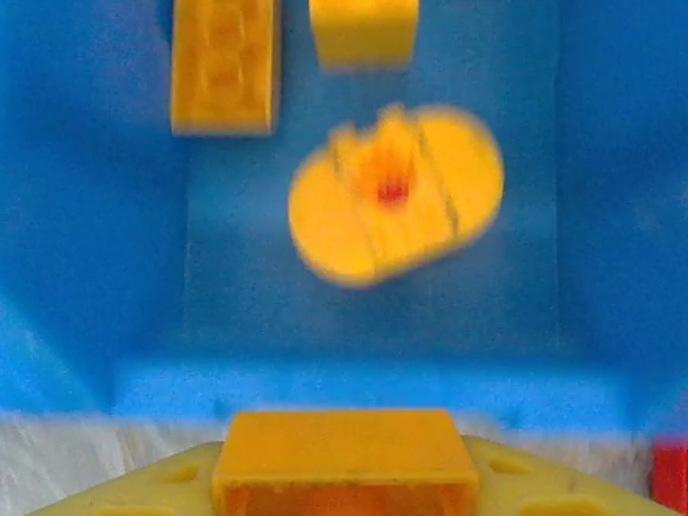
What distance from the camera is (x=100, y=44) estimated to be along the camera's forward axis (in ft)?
0.47

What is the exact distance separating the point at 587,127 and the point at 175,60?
131 mm

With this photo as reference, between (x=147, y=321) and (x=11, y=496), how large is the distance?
0.09 meters

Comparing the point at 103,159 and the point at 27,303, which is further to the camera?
the point at 103,159

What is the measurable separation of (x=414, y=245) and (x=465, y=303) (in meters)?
0.04

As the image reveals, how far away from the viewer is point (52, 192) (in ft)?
0.41

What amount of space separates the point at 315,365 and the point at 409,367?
0.077 feet

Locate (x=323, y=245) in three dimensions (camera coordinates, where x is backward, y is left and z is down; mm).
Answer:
(-175, 6, -4)

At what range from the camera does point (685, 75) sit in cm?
13.3

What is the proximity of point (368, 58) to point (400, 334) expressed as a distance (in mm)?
94

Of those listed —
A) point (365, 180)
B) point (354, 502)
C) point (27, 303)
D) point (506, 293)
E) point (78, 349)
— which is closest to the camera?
point (354, 502)

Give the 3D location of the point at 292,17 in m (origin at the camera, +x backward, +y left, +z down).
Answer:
(-0.214, 0.018, -0.085)

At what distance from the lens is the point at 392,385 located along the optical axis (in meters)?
0.15

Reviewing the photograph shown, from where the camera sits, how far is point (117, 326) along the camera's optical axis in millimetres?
155

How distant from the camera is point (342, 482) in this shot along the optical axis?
2.85 inches

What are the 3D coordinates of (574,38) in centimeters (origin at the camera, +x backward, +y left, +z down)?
(-19.8, -7.6, -7.2)

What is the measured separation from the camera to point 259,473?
73 millimetres

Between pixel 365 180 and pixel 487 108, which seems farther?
pixel 487 108

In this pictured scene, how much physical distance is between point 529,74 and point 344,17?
0.238 ft

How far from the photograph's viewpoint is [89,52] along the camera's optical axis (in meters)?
0.14

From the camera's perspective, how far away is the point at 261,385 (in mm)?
153

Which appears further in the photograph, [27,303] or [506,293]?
[506,293]

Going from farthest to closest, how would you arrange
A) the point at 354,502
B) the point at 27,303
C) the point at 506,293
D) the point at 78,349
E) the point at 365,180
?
the point at 506,293 → the point at 365,180 → the point at 78,349 → the point at 27,303 → the point at 354,502
